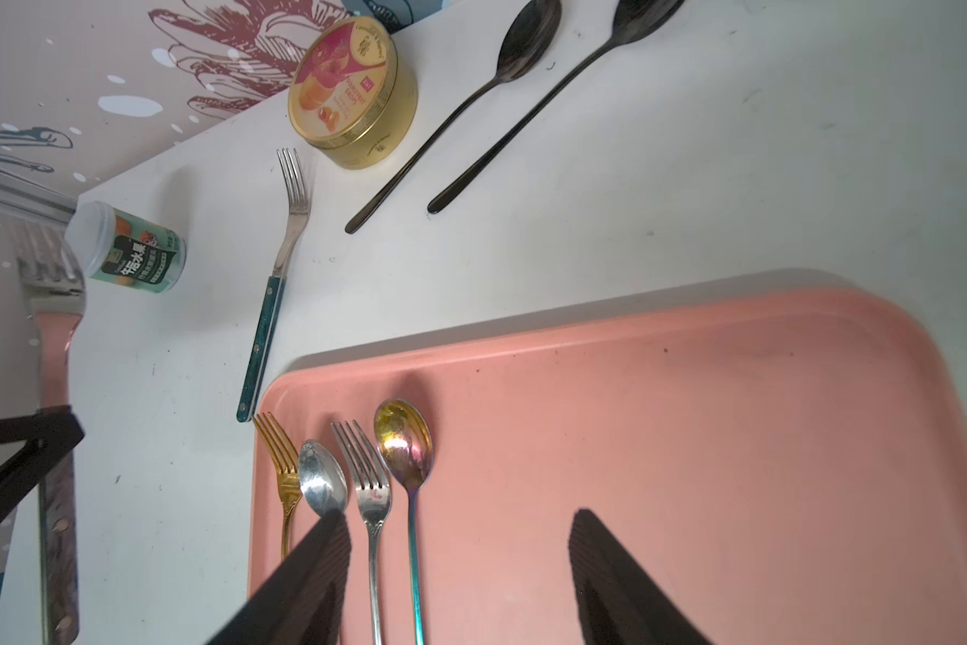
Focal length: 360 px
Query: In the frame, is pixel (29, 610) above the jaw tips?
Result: No.
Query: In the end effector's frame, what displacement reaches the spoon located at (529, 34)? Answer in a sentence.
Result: The gripper-frame move from the fingertips to the spoon located at (529, 34) is 4.8 cm to the right, 14.0 cm up and 24.5 cm forward.
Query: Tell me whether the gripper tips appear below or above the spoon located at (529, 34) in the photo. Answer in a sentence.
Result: The gripper tips appear below the spoon located at (529, 34) in the photo.
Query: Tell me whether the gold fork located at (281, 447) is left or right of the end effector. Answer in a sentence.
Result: To grasp the gold fork located at (281, 447), the jaws have to slide left.
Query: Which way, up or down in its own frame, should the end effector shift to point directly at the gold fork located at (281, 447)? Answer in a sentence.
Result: For pointing at the gold fork located at (281, 447), the required vertical shift in the tool frame is down.
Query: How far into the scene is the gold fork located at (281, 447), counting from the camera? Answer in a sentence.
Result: From the lens, the gold fork located at (281, 447) is about 26.9 cm away.
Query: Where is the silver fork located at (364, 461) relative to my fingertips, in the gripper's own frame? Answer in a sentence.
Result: In the tool frame, the offset from the fingertips to the silver fork located at (364, 461) is 6.3 cm to the left, 9.8 cm down and 11.5 cm forward.
